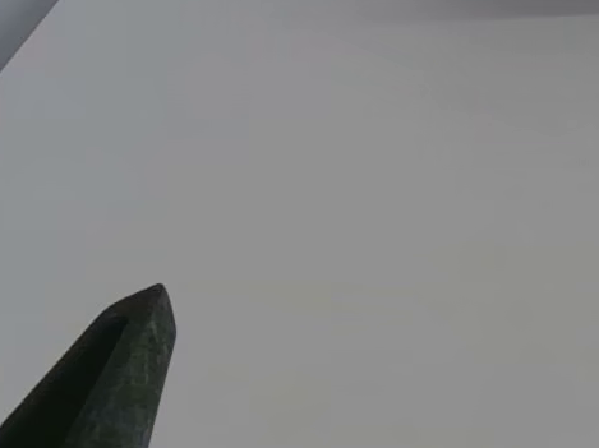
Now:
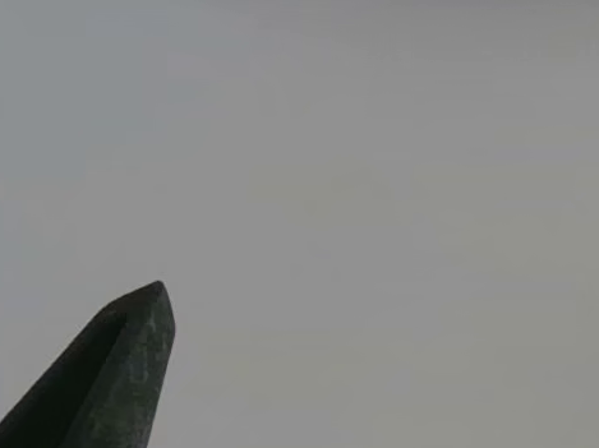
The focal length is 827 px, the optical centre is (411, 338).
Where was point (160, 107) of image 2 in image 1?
[266, 114]
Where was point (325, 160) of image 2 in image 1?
[429, 162]
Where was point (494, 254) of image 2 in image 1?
out of view
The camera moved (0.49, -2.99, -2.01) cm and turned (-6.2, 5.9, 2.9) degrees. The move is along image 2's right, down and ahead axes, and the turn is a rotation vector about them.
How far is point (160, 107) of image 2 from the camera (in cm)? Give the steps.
Match in image 1: (266, 114)
Lens distortion: small
Corrected for the turn = (266, 114) rotated by (6.2, -5.9, -2.9) degrees = (155, 18)
Shift in y = 18 - 107 = -89 px
Pixels from centre = 18 - 338 = -320 px
Depth = (focal length * move down - pixels from centre * move ahead) / shift = (827 * (-2.99) - (-320) * (-2.01)) / (-89) = (-2472.73 - 643.2) / (-89) = -3115.93 / (-89) = 35.0 cm
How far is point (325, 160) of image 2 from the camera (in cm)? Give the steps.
Match in image 1: (429, 162)
Lens distortion: small
Corrected for the turn = (429, 162) rotated by (6.2, -5.9, -2.9) degrees = (331, 66)
Shift in y = 66 - 160 = -94 px
Pixels from centre = 66 - 338 = -272 px
Depth = (focal length * move down - pixels from centre * move ahead) / shift = (827 * (-2.99) - (-272) * (-2.01)) / (-94) = (-2472.73 - 546.72) / (-94) = -3019.45 / (-94) = 32.1 cm
